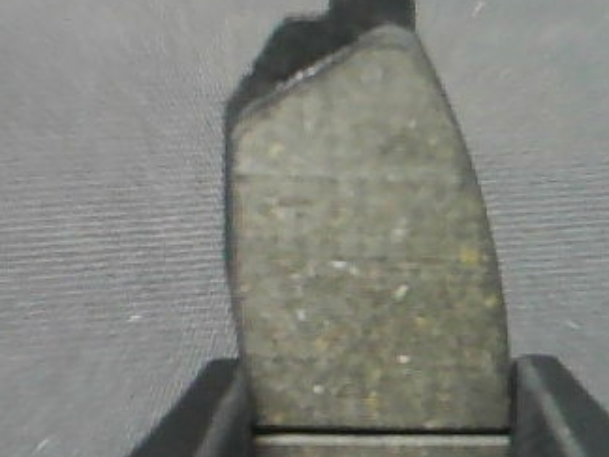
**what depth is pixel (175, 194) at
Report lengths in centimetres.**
27.8 centimetres

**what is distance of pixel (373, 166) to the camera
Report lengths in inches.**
4.4 inches

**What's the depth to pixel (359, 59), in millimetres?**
111 millimetres

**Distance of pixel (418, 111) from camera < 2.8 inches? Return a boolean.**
false

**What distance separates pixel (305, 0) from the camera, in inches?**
11.7 inches

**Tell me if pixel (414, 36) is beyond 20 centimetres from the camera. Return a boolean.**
false

